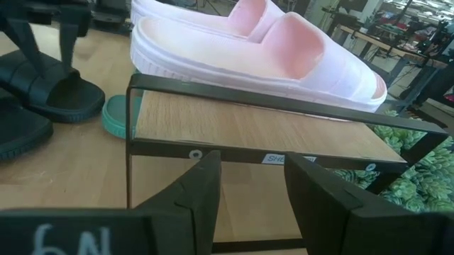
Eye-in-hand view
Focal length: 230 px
Q1. To get farther from the black rubber slide sandal at pixel <60, 95>, which way should the gripper slide sideways in the camera's view, left or right?
A1. right

Q2. To slide the black rubber slide sandal at pixel <60, 95> away from the centre of the photo, which side of it should you push on, left or right?
A2. right

Q3. In the camera view, which side of the dark green slide at pixel <114, 109>, left or right, faces toward the gripper?
A3. right

